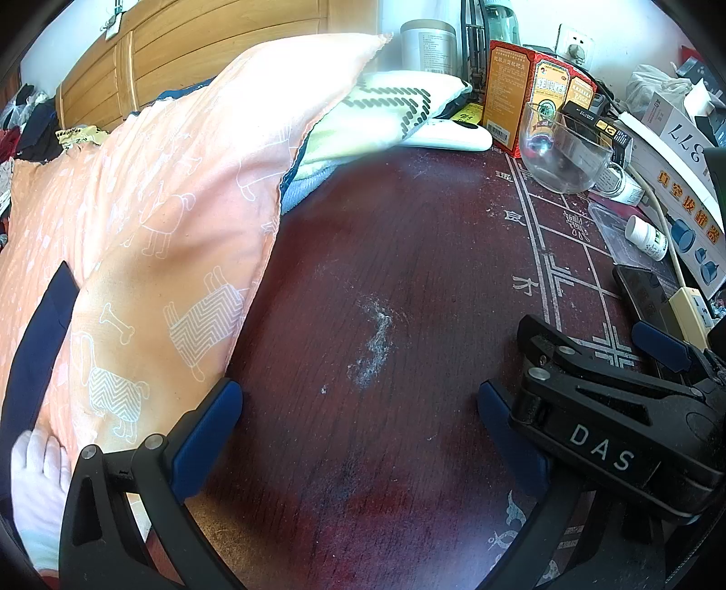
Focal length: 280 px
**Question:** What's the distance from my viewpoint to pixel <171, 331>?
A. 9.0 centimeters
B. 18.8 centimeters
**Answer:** A

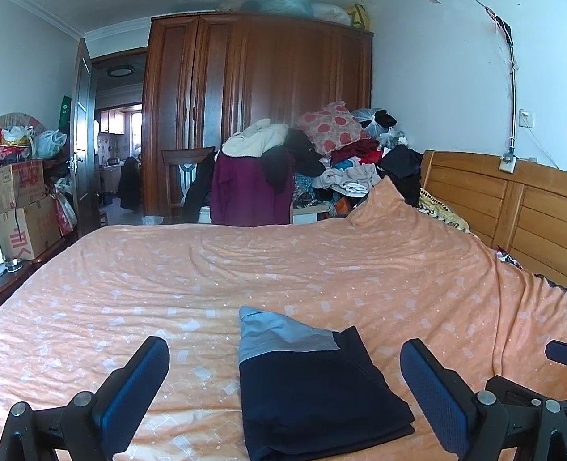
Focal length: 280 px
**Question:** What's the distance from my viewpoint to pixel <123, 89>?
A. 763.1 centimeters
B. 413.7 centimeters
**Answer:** B

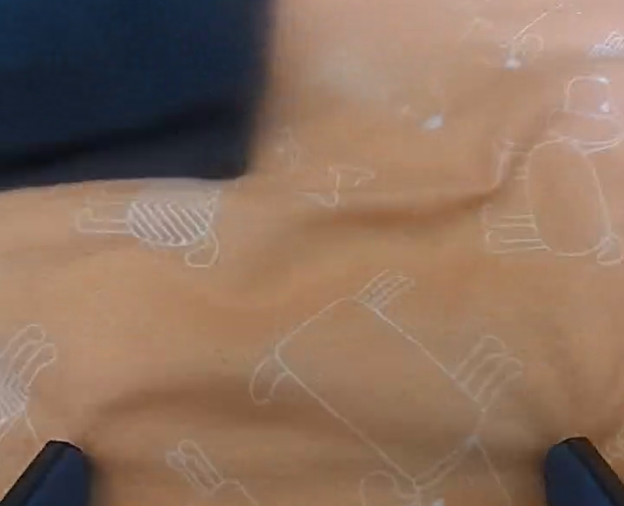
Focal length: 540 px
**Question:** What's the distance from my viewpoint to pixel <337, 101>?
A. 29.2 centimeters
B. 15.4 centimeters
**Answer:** B

